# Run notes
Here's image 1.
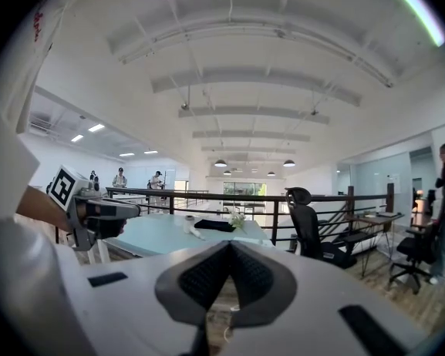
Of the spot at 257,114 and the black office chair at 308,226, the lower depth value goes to the black office chair at 308,226.
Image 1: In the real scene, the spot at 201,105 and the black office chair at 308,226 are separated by 4232 mm, point to point.
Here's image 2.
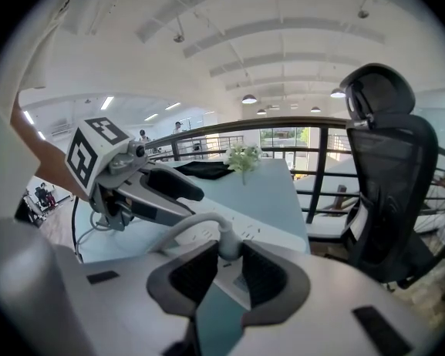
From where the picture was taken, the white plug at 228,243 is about 95 mm away.
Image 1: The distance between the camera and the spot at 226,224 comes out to 996 mm.
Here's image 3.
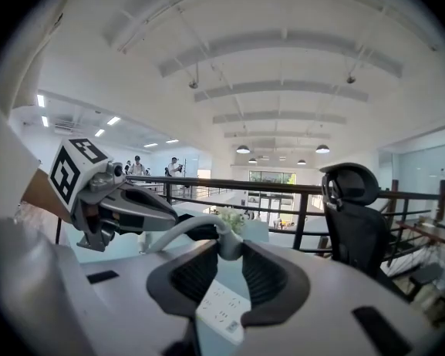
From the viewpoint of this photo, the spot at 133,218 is 115 mm away.
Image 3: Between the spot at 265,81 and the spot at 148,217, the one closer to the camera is the spot at 148,217.
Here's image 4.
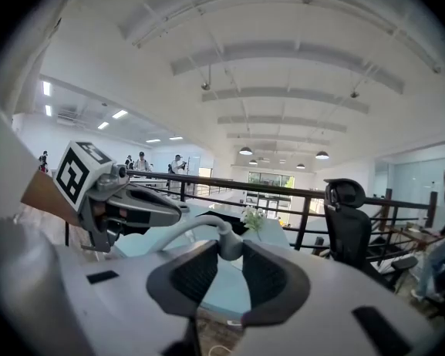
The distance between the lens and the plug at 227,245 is 98 mm.
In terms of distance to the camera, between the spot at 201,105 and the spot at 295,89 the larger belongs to the spot at 201,105.
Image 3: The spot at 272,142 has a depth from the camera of 5556 mm.
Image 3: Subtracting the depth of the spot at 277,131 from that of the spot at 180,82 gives -2237 mm.
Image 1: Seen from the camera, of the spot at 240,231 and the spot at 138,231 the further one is the spot at 240,231.
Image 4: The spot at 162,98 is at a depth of 2536 mm.
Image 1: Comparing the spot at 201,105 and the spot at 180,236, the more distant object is the spot at 201,105.
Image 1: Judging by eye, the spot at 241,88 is 2723 mm from the camera.
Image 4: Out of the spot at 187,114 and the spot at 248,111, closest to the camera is the spot at 187,114.
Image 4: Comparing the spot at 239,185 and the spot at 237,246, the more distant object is the spot at 239,185.
